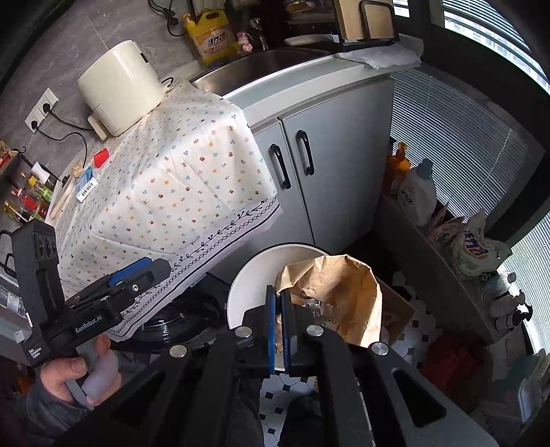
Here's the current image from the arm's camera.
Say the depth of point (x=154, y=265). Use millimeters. around 161 mm
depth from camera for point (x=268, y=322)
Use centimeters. around 8.6 cm
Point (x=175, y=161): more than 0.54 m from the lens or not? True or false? false
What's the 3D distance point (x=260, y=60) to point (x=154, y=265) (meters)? around 0.678 m
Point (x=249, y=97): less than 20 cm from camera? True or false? false
